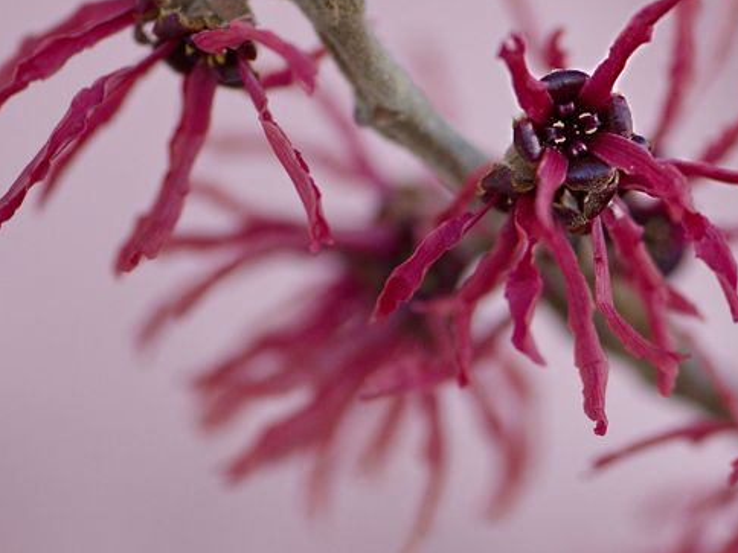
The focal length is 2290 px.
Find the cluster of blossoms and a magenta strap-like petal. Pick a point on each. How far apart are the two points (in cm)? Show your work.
Cluster of blossoms: pixel (595, 201), depth ≈ 13.9 cm
Magenta strap-like petal: pixel (574, 291), depth ≈ 13.4 cm
Gap across the image ≈ 0.6 cm
Depth gap = 13.9 - 13.4 = 0.5 cm
Straight-line distance = sqrt(gap across the image^2 + depth gap^2) = sqrt(0.6^2 + 0.5^2) = 0.8 cm
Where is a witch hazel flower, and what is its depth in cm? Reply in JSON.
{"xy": [157, 22], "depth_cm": 14.3}
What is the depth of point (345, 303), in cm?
17.7
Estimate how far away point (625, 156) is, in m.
0.14
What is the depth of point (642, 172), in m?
0.14
